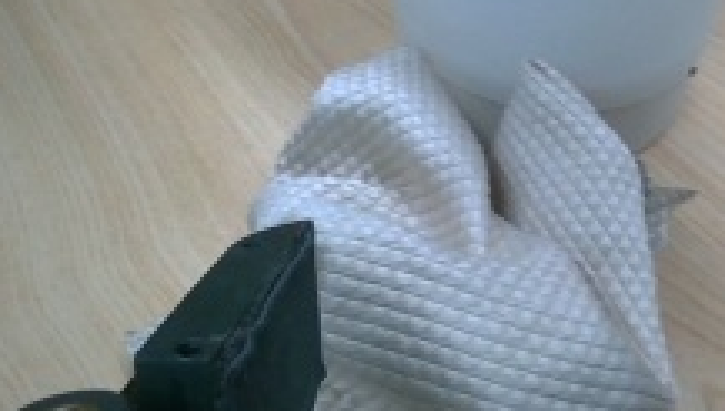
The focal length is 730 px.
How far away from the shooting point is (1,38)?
234 millimetres

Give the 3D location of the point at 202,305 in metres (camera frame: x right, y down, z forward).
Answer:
(-0.016, 0.010, 0.078)

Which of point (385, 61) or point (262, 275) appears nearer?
point (262, 275)

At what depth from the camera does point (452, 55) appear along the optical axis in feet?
0.546

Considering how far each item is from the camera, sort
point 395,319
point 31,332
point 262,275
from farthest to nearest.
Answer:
point 31,332 > point 395,319 > point 262,275

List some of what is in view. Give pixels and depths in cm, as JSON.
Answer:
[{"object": "crumpled cloth", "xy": [466, 342], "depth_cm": 12.1}]

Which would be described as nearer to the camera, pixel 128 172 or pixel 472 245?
pixel 472 245

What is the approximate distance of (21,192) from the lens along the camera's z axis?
19.6cm

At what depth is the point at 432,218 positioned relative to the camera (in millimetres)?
135

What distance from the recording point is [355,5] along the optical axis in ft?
0.763

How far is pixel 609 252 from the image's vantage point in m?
0.130

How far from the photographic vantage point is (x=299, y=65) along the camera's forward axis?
21.8 cm

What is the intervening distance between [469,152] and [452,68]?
0.137 feet

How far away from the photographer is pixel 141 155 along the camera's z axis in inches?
7.88

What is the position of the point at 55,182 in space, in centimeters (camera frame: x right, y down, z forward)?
(-7.6, -0.6, 19.7)

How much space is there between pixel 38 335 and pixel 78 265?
0.73 inches

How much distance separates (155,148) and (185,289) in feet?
0.152

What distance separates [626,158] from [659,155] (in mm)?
60
